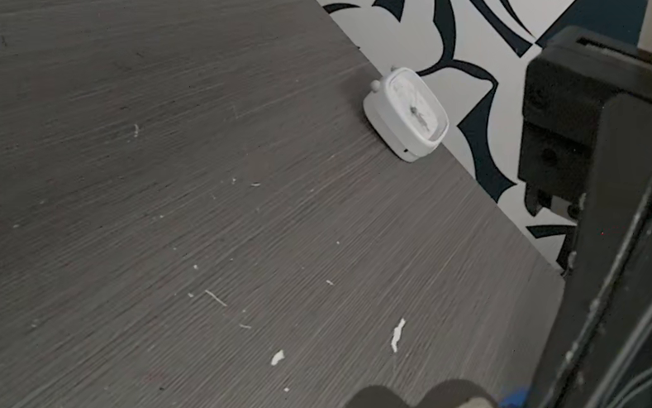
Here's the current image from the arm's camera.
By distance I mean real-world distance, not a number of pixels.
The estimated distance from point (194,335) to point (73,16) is two hundred sixty-three millimetres.
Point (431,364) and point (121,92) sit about three hundred seventeen millimetres from each other.
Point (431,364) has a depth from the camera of four hundred eighty-nine millimetres.
